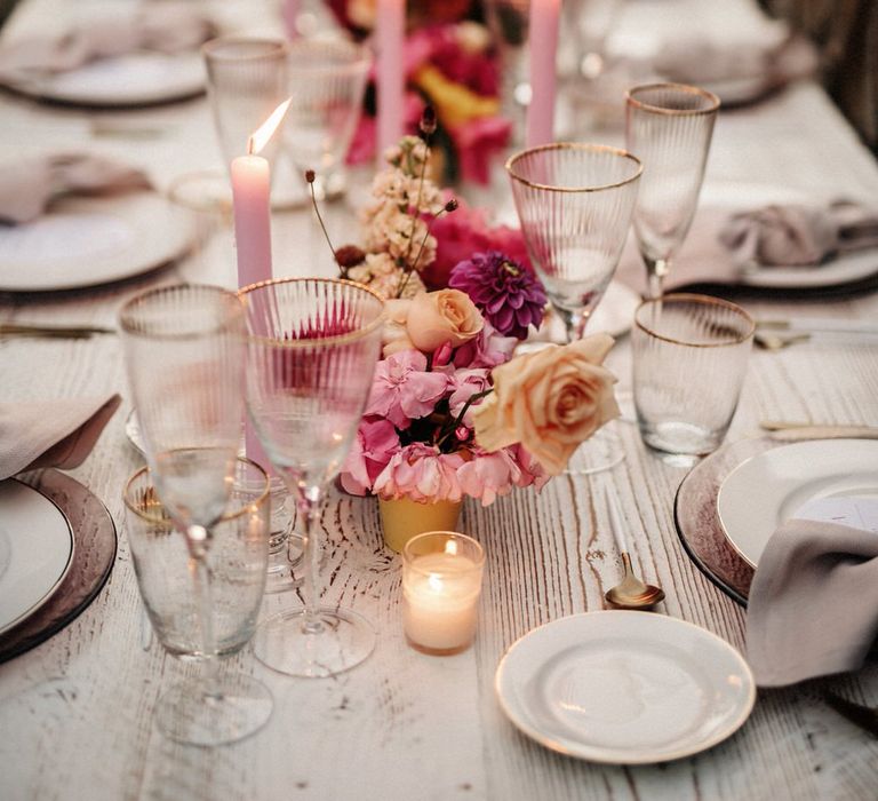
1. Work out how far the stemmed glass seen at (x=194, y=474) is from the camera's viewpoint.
91.7 cm
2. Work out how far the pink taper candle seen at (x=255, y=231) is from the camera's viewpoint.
110.2 cm
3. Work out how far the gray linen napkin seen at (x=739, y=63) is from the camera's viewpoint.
201.5 cm
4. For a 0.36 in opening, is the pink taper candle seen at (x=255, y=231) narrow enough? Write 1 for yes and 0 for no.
0
